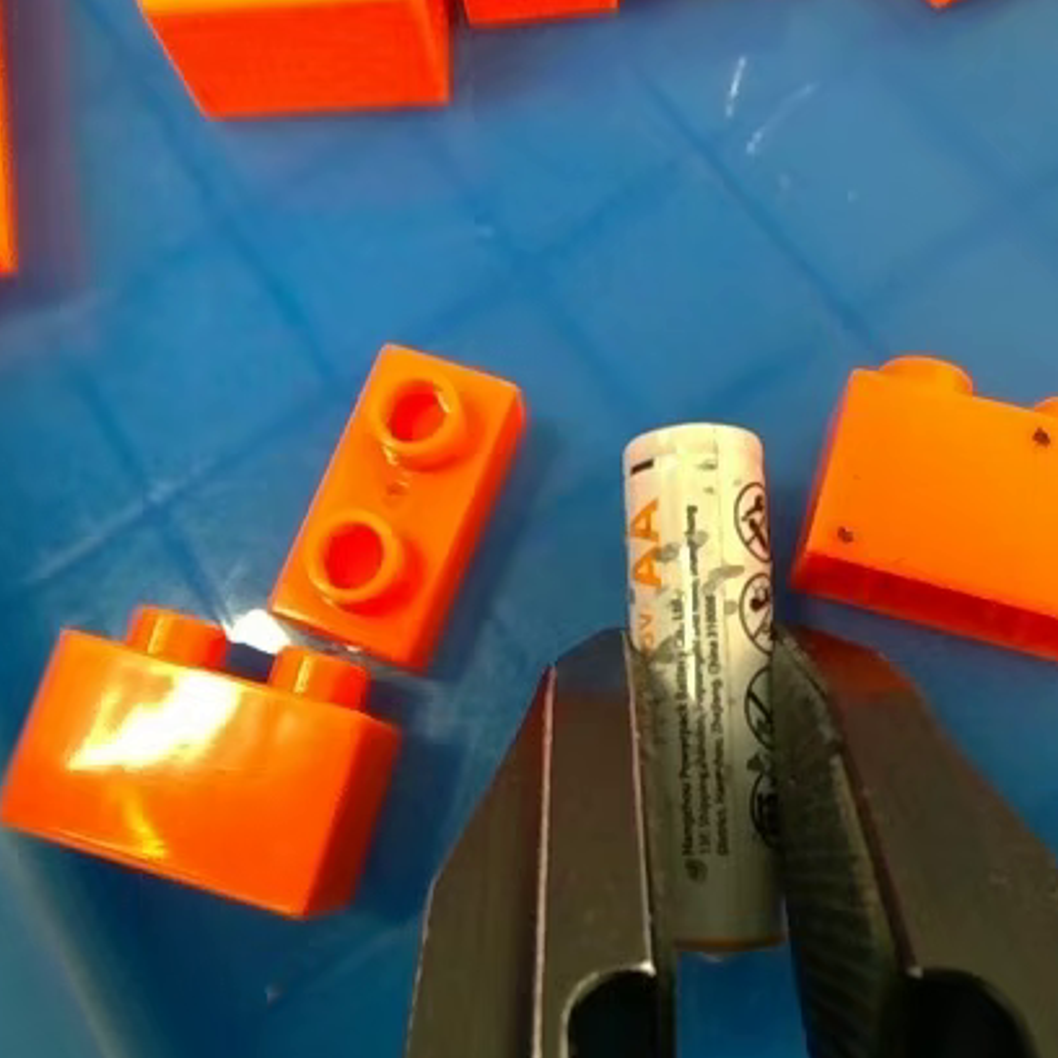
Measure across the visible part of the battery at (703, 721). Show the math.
Real size ≈ 4.8 cm
Edge pixels: (694, 423), (711, 947)
Apparent size = sqrt((711 - 694)^2 + (947 - 423)^2) = 524 px
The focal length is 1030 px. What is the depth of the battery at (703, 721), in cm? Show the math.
Depth = focal length * real size / apparent size = 1030 * 4.8 / 524 = 9.4 cm
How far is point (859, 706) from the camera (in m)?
0.077
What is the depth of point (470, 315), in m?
0.122
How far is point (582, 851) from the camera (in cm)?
6.6
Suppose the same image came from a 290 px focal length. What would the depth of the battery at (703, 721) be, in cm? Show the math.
Depth = focal length * real size / apparent size = 290 * 4.8 / 524 = 2.7 cm
